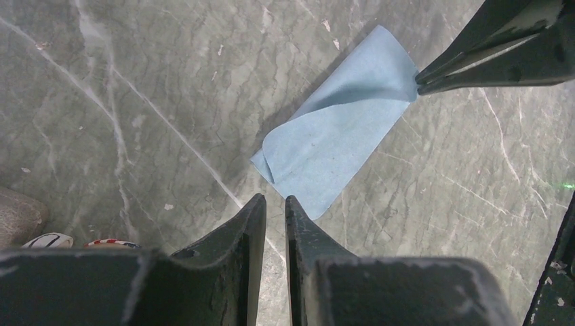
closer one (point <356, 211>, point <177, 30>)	Point <177, 30>.
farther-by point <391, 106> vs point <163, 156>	5.0 centimeters.
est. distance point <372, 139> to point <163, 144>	14.9 centimeters.
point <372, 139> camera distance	22.4 centimeters.
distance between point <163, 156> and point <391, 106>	17.0 centimeters.
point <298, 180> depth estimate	20.6 centimeters.
